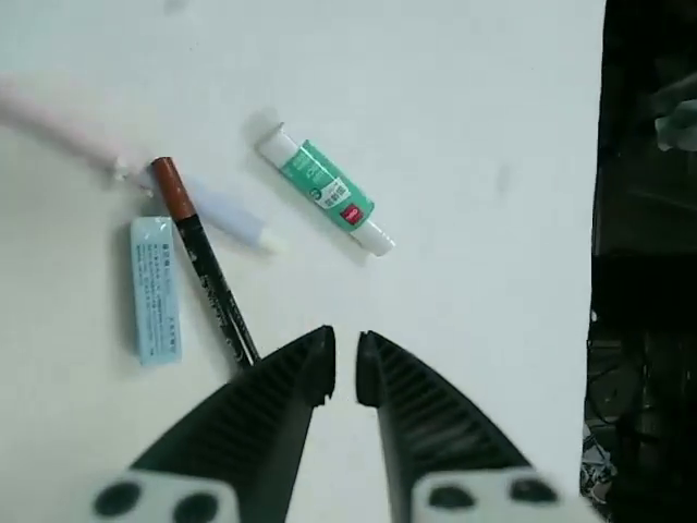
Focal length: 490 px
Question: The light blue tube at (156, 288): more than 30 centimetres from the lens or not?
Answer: no

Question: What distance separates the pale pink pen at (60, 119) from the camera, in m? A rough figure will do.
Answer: 0.20 metres

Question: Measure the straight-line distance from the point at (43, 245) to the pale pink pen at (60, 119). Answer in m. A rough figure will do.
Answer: 0.05 metres

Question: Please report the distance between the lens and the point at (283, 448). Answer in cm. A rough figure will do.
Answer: 10 centimetres

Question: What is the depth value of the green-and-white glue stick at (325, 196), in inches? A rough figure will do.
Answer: 10 inches

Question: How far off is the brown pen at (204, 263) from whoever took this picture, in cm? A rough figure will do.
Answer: 22 centimetres

